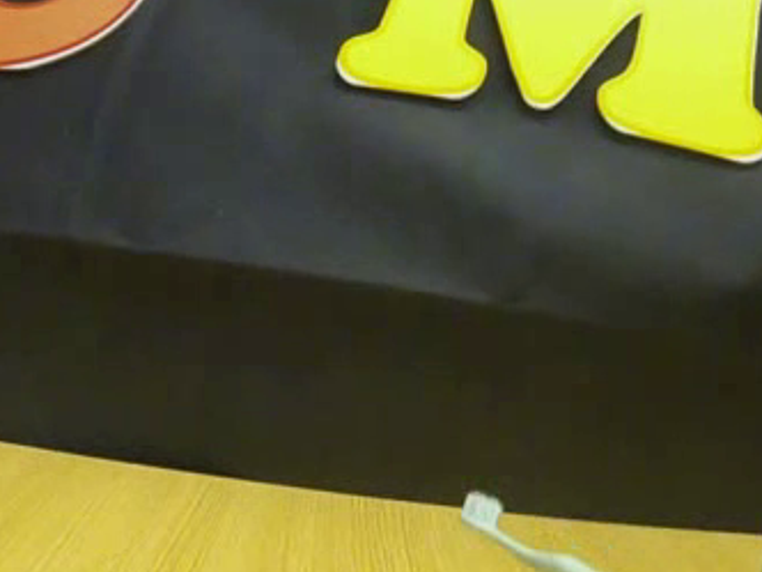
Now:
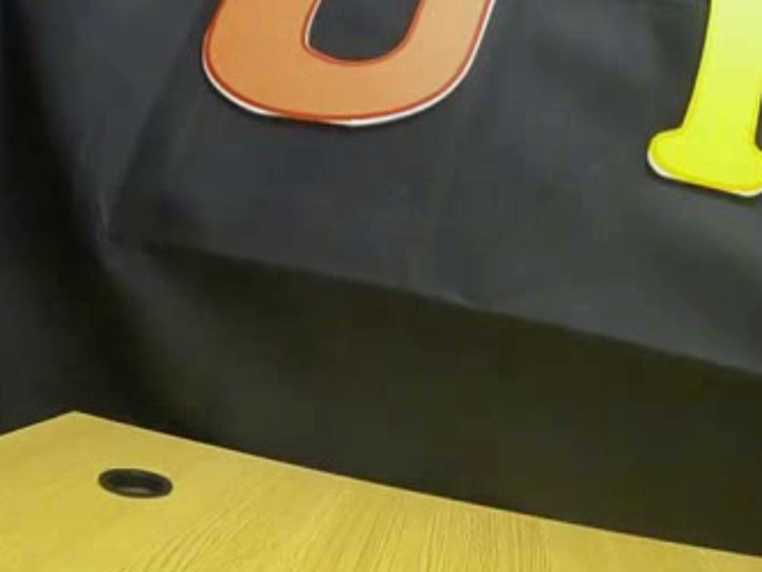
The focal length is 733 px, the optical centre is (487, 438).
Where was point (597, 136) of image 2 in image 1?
[282, 49]
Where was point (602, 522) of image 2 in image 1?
[306, 483]
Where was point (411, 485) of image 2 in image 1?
[93, 454]
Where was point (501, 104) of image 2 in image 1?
[178, 27]
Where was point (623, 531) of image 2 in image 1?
[331, 493]
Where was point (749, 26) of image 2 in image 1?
out of view
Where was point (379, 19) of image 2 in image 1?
out of view
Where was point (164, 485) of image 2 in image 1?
out of view
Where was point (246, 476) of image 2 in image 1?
out of view
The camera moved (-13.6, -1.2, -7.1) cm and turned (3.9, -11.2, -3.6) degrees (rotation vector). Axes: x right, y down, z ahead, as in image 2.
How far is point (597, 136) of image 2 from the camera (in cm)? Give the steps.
Same point in image 1: (282, 49)
Lens distortion: too large to triangulate
Depth ≈ 57.6 cm
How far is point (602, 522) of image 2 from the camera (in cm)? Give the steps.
Same point in image 1: (306, 483)
Lens distortion: too large to triangulate
Depth ≈ 64.2 cm
